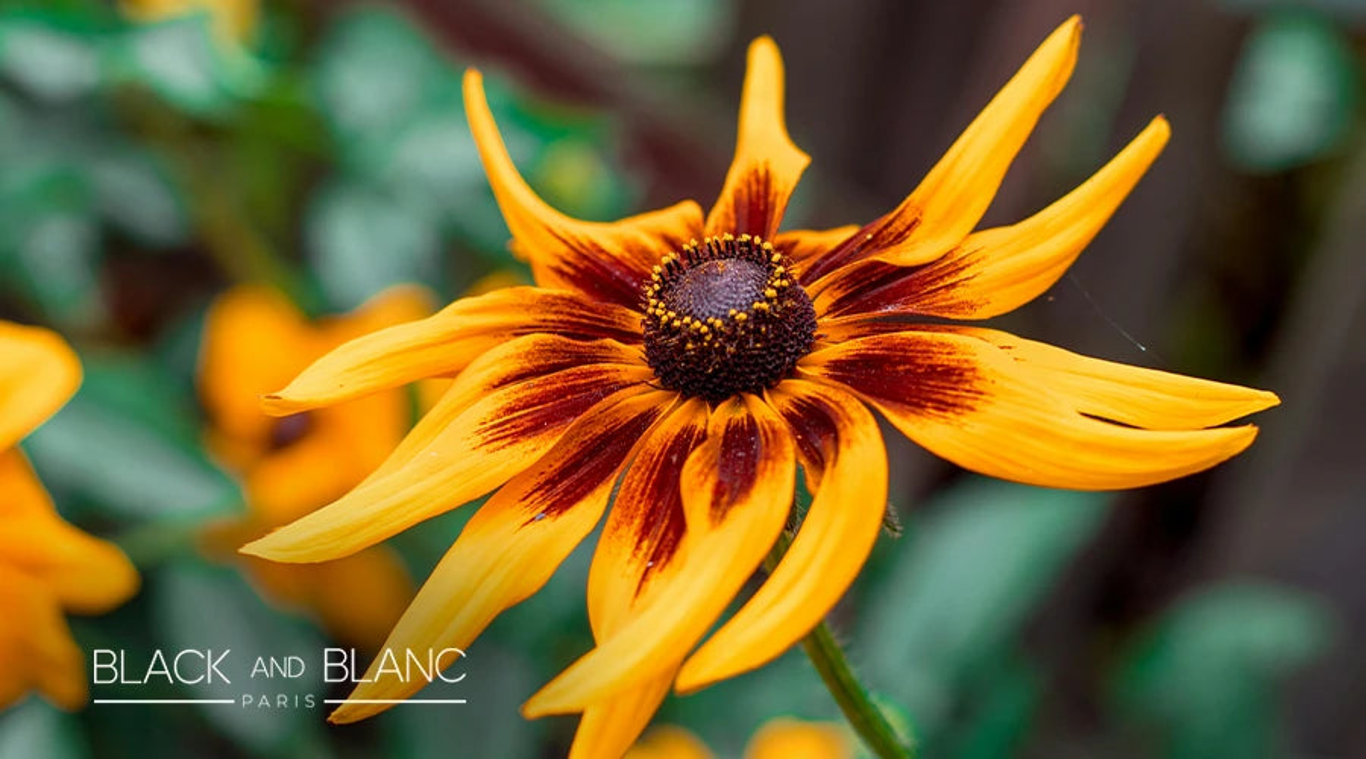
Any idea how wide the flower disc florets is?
0.018 metres
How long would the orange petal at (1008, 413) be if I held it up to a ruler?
0.043 metres
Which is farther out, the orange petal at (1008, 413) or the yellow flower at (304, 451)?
The yellow flower
